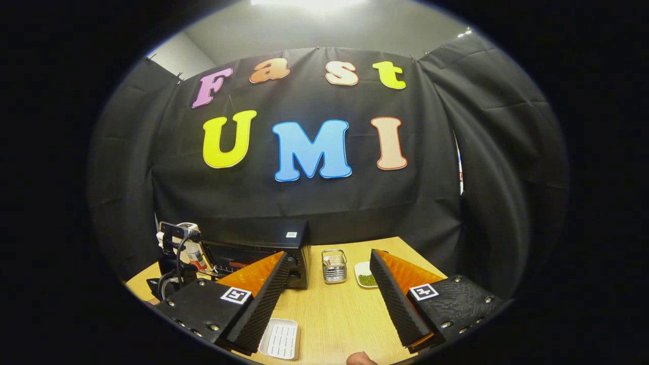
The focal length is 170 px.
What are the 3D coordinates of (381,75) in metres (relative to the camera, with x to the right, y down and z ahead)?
(0.330, -0.750, 0.719)

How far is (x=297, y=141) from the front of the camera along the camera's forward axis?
675 mm

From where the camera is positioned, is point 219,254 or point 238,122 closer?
point 219,254

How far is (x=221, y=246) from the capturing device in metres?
0.339

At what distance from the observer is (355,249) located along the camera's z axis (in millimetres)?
619

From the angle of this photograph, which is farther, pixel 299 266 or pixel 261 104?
pixel 261 104

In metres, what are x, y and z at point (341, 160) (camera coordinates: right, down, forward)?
(0.066, -0.124, 0.693)

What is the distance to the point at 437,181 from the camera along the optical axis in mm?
716

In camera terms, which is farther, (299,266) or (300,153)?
(300,153)

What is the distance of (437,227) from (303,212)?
709 millimetres

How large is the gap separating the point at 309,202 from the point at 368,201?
0.259m

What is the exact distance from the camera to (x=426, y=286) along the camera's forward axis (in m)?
0.063

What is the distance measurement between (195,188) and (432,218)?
1.245 meters

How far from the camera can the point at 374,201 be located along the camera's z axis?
2.319ft

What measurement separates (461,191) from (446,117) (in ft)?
1.620

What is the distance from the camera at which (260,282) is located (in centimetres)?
8.4

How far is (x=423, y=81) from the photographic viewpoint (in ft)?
2.324

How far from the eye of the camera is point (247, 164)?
0.657m

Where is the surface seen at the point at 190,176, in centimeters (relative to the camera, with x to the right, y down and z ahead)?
(-70.7, -5.7, 63.1)

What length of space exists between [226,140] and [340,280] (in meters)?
0.805

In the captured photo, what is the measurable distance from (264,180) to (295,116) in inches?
14.07
